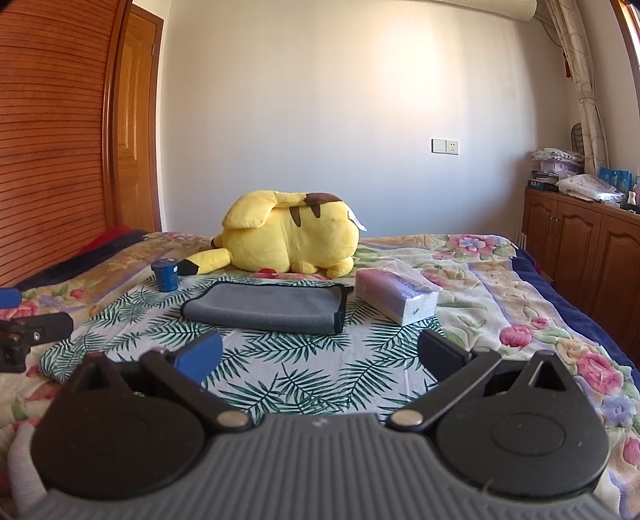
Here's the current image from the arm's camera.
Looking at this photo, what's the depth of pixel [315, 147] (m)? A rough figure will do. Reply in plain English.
Somewhere near 1.7 metres.
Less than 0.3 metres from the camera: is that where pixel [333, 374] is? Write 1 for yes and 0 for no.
0
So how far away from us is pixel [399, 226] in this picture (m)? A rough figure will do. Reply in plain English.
1.8 metres, roughly.
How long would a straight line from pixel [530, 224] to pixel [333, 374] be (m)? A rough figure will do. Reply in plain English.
1.7 metres
